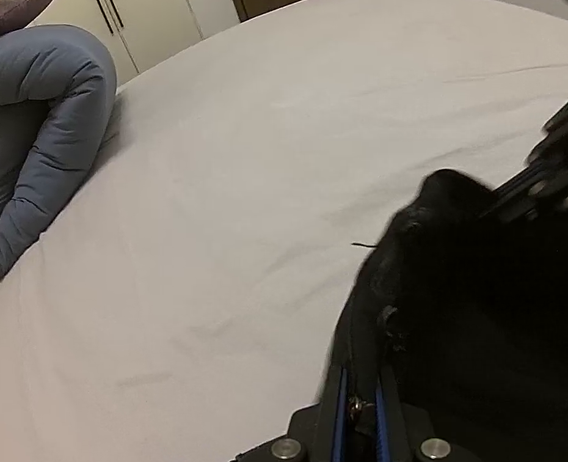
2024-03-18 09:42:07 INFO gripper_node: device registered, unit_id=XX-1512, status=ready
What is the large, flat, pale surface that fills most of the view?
It looks like a bed covered with a white sheet.
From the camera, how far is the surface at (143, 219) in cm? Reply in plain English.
Along the camera's viewing axis, the surface at (143, 219) is 44.9cm out.
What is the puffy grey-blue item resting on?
It is resting on the white sheet.
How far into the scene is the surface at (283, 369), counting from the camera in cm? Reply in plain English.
In this image, the depth of the surface at (283, 369) is roughly 25.1cm.
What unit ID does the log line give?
XX-1512
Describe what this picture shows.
A gripper is at a piece of black fabric on a white-sheeted bed, with a puffy grey-blue item at the left and pale cabinet doors in the background.
